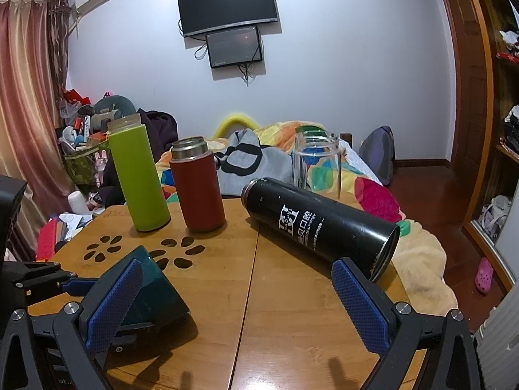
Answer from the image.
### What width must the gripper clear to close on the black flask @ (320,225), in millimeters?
Roughly 58 mm.

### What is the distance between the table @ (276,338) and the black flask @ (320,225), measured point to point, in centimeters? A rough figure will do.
approx 11 cm

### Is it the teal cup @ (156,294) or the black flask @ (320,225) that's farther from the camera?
The black flask is more distant.

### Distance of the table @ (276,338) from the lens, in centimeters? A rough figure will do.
The depth is 16 cm.

